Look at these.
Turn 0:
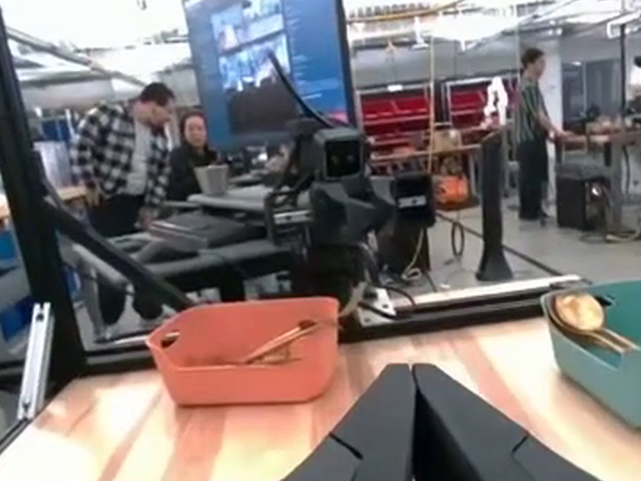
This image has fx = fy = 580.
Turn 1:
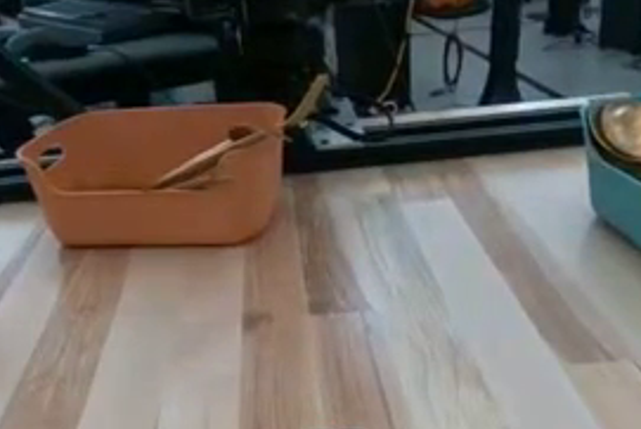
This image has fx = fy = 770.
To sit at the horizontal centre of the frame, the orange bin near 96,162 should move right.
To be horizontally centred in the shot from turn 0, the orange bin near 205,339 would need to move right.
